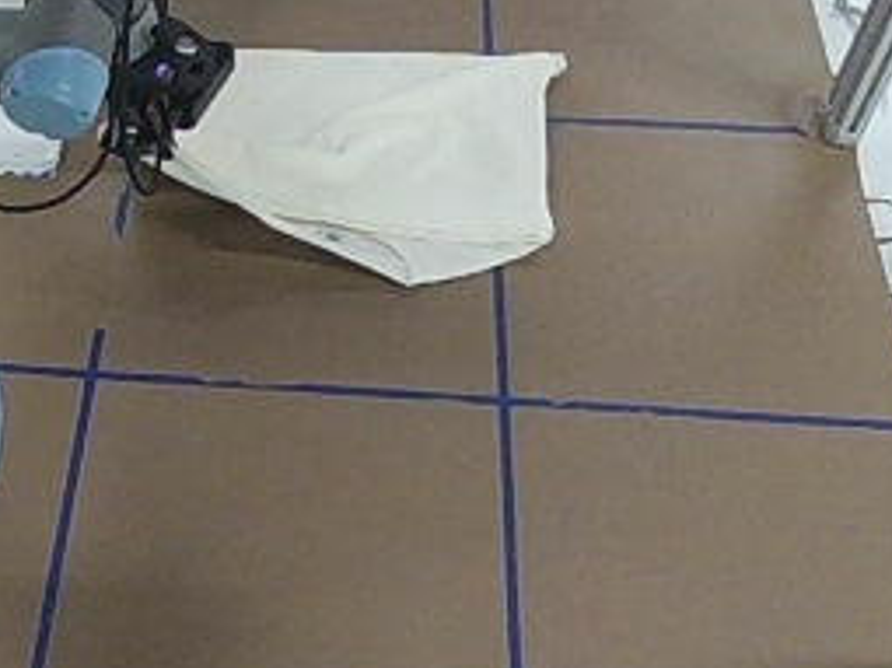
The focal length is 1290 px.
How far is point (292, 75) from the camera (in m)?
1.48
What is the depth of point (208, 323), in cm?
129.5
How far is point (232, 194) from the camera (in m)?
1.32
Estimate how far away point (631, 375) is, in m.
1.26
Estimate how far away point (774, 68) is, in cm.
151.5
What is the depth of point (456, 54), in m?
1.51
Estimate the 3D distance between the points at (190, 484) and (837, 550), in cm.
58.1
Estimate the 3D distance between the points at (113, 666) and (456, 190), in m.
0.64
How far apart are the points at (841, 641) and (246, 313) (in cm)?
62.1
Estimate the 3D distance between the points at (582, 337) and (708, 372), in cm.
12.5
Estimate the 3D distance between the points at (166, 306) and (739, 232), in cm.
61.1
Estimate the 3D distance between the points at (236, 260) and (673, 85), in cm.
57.7
